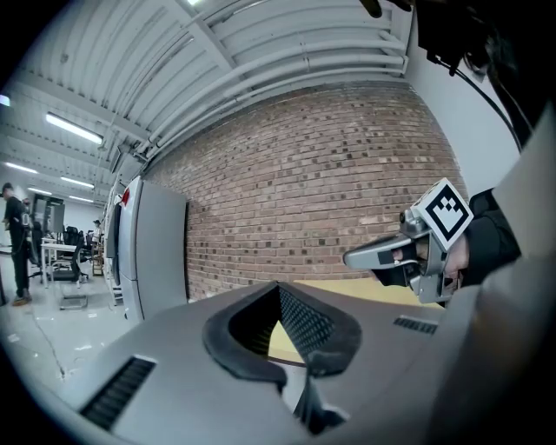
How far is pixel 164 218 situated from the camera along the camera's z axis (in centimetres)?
102.1

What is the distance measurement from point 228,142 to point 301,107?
83.3 centimetres

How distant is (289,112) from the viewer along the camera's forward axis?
42.10 inches

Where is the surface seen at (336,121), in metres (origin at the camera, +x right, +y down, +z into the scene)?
(0.506, -0.841, 0.905)

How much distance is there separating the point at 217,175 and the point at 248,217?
61.0 cm

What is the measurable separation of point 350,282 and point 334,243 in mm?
258

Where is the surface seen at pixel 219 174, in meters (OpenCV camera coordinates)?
(-0.587, -0.468, 1.238)

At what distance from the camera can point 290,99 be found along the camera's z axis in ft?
3.60

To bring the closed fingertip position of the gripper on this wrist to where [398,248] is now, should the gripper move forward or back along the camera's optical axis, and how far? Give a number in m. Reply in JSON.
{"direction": "forward", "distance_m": 0.029}

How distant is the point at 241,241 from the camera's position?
104.7 cm

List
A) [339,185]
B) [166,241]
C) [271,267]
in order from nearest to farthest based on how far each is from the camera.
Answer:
[339,185], [271,267], [166,241]

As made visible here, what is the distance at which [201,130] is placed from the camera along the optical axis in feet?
5.05

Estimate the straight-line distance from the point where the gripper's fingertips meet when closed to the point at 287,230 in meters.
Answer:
0.82

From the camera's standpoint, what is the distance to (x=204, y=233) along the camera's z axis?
1.20 metres

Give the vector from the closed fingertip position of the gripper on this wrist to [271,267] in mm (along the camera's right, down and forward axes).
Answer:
(-49, 295, 825)

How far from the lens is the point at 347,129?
870 millimetres

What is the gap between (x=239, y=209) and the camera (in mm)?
1092

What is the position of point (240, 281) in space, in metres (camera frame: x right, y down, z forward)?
(-0.303, 0.504, 1.004)

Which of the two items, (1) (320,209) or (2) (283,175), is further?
(2) (283,175)

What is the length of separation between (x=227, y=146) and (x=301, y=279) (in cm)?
146.2

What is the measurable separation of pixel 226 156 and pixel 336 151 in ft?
3.46

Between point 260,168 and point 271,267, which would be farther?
point 260,168

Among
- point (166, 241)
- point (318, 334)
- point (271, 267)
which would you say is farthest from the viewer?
point (166, 241)

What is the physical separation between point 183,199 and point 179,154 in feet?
3.35

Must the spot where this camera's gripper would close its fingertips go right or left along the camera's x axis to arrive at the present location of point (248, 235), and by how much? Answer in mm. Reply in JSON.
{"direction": "left", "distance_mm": 232}

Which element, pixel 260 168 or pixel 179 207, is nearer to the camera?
pixel 260 168

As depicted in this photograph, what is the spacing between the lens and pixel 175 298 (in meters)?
1.01
